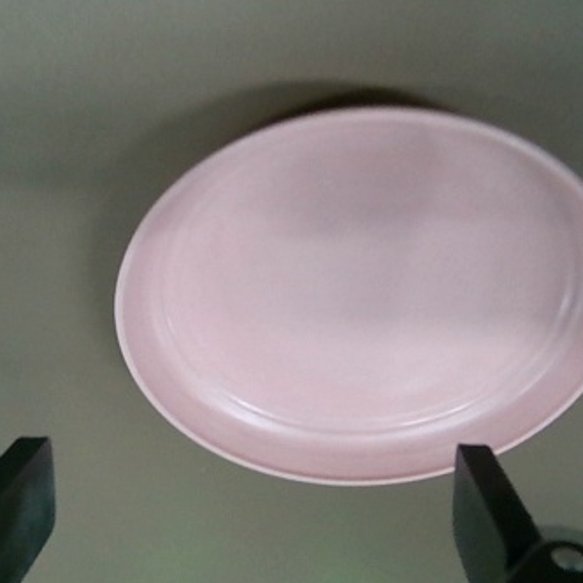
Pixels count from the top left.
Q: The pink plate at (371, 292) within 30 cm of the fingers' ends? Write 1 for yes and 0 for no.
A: 1
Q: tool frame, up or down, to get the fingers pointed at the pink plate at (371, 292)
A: up
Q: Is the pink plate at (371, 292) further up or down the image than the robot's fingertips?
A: up
